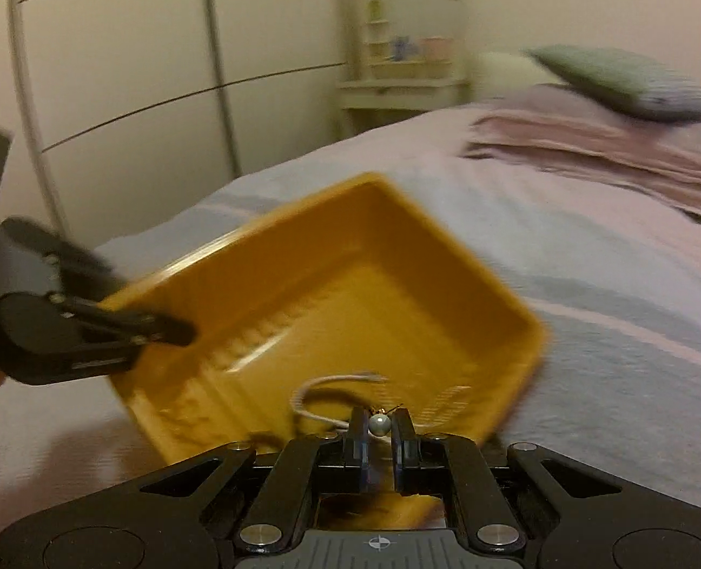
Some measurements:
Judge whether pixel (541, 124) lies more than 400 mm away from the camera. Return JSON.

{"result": true}

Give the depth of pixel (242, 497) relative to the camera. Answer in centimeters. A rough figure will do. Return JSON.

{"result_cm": 7}

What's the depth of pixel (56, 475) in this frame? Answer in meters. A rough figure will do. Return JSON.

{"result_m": 0.22}

